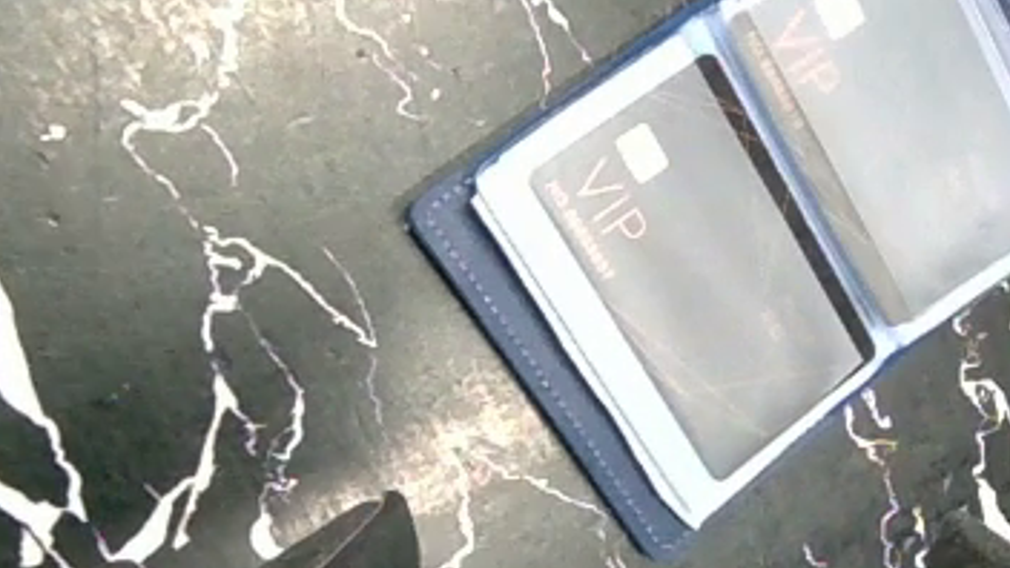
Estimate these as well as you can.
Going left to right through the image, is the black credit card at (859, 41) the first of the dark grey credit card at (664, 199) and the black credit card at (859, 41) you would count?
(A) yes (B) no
(B)
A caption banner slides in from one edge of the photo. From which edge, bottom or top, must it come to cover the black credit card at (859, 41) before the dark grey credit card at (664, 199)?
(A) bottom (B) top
(B)
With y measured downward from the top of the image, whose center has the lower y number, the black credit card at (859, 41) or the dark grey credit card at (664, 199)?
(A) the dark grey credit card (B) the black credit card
(B)
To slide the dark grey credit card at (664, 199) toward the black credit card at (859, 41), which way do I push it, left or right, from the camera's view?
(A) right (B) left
(A)
